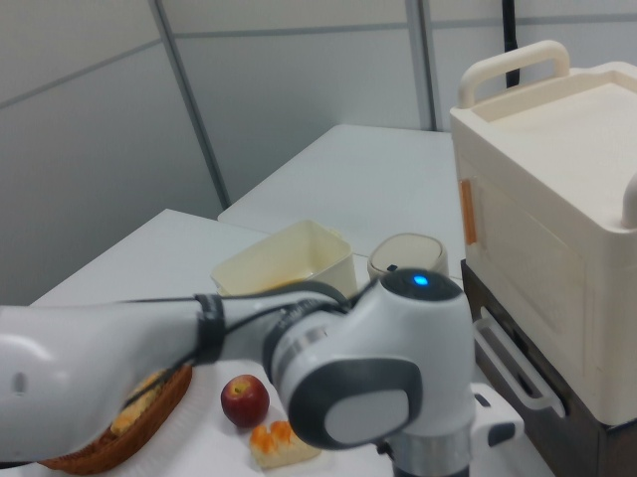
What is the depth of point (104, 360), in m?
0.428
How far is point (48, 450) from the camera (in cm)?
41.0
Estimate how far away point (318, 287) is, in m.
0.593
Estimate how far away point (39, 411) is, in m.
0.394
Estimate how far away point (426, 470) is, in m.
0.540
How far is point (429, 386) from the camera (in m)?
0.501
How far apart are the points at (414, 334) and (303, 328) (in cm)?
9.8
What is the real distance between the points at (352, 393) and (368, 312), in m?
0.068
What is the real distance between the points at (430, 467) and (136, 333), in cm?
28.2
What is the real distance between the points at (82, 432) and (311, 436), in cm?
17.2
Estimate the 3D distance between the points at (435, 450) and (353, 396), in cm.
11.8
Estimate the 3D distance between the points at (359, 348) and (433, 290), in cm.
7.7
